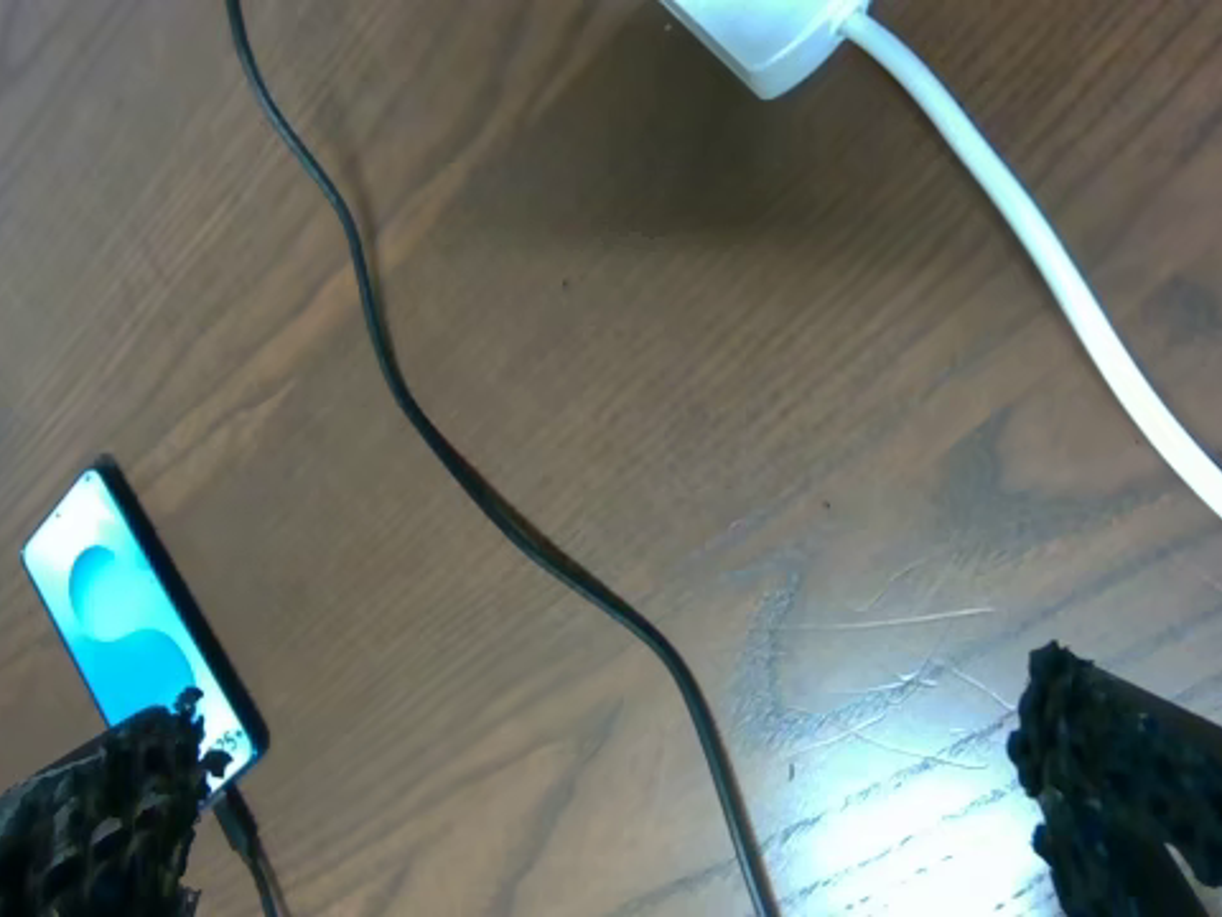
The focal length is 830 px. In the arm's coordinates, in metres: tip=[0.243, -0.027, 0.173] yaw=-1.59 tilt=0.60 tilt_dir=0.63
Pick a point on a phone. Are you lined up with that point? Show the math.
Phone: at (126, 612)
Going straight down, the gripper lands at: (799, 585)
Offset right in the image ≈ -0.295 m
Offset up in the image ≈ -0.026 m
Image right, in the arm's axes = (cos(yaw), sin(yaw)) = (cos(-1.59), sin(-1.59)) = (-0.019, -1.000)
Image up, in the arm's axes = (-sin(yaw), cos(yaw)) = (1.000, -0.019)
Move = offset right × image right + offset up × image up = -0.295 × (-0.019, -1.000) + (-0.026) × (1.000, -0.019) = (-0.020, 0.295) m
New position = tip + move = (0.243, -0.027) + (-0.020, 0.295) = (0.223, 0.268) m
Length of the move = √((-0.020)² + 0.295²) = 0.296 m
Lined up (within 0.02 m)? 0.296 ≥ 0.02, so no
